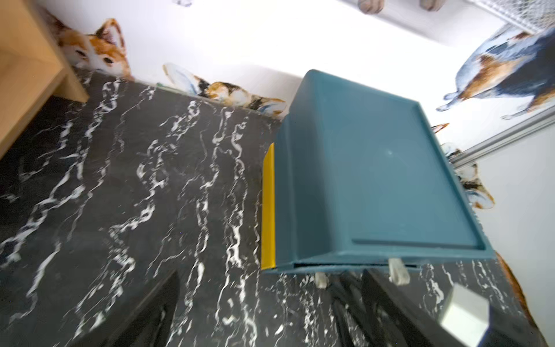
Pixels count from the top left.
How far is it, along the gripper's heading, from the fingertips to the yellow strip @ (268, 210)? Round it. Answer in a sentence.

The forward distance from the fingertips along the gripper's axis to the yellow strip @ (268, 210) is 8in.

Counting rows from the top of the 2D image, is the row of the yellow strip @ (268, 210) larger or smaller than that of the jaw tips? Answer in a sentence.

The row number is smaller for the yellow strip @ (268, 210).

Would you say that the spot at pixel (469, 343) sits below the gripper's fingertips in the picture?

Yes.

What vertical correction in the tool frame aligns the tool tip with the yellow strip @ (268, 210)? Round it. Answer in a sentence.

For the arm to point straight at the yellow strip @ (268, 210), its up/down shift in the tool frame is 5in down.

